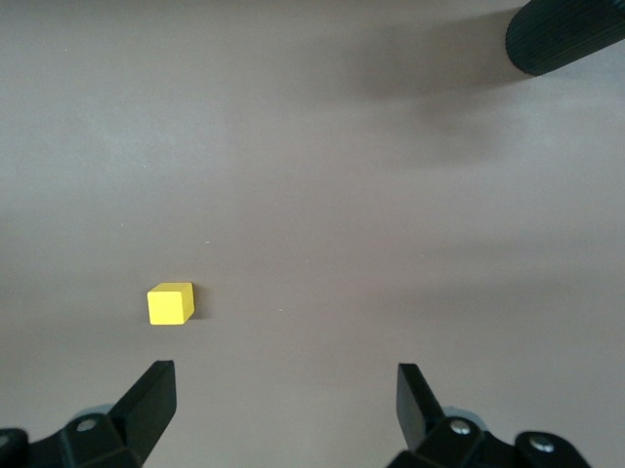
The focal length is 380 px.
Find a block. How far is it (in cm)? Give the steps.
Location: (170, 299)
Opposite edges: (147, 303), (193, 303)
Apparent span = 193 - 147 = 46 px
True span ≈ 6.5 cm
Depth = focal length × true span / apparent span = 380 × 6.5 / 46 = 53.7 cm
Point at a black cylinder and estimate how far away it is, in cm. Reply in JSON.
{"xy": [552, 33], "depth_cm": 41.4}
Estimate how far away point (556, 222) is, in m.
0.56
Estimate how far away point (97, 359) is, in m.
0.60
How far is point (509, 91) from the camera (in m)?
0.53
